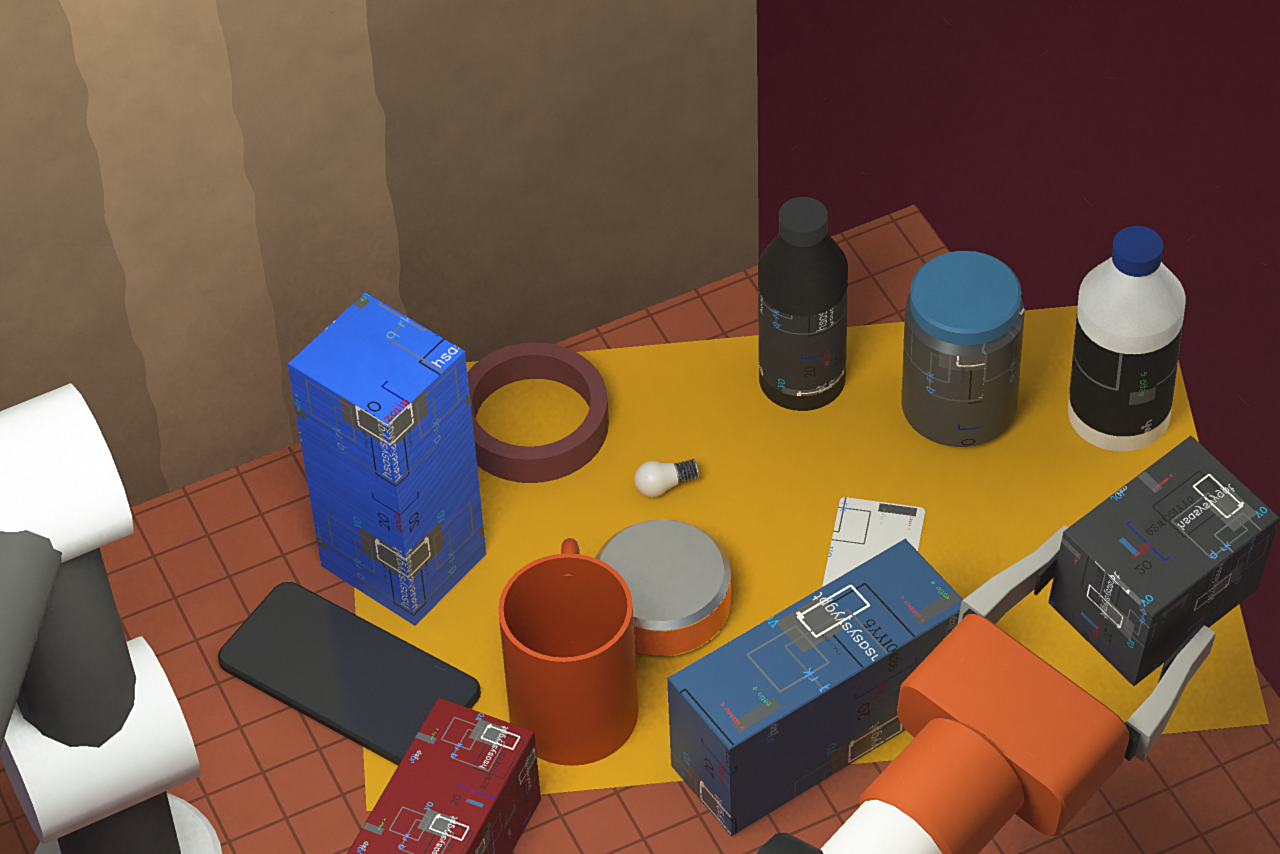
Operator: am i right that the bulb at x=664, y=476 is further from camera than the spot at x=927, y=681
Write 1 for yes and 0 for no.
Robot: 1
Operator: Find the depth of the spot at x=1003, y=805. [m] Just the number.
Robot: 1.90
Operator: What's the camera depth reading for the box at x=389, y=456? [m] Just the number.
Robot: 2.08
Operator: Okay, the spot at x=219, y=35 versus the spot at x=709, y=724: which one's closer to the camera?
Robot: spot at x=709, y=724
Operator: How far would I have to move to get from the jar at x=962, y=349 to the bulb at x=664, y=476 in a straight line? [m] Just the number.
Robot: 0.20
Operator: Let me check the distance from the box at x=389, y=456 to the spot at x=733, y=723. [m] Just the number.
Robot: 0.25
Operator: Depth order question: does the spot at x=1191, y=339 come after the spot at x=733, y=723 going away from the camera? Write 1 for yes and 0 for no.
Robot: 1
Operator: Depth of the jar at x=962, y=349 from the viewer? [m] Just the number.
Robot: 2.21
